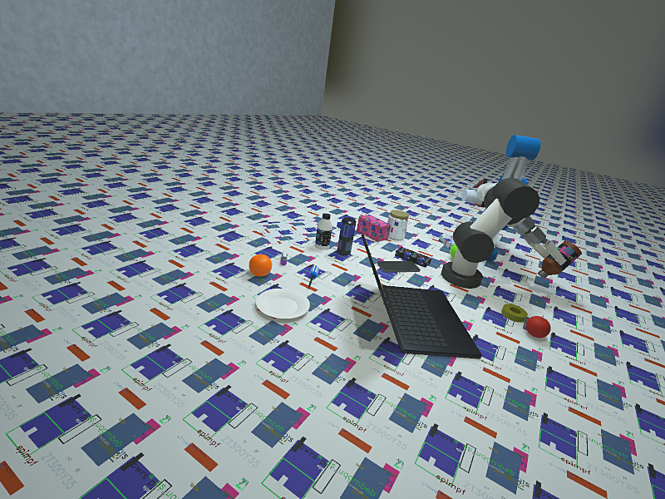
How far does the camera sit from pixel column 437, row 268?
Answer: About 4.5 feet
What depth does the camera see the can at column 346, row 236 at?
Answer: About 4.4 feet
What distance separates the box at column 373, row 228 from the camera?
Answer: About 5.0 feet
How far is the box at column 373, row 228 to pixel column 452, row 284?
Answer: About 1.3 feet
Distance of pixel column 279, row 259 from the lens?
Answer: About 4.1 feet
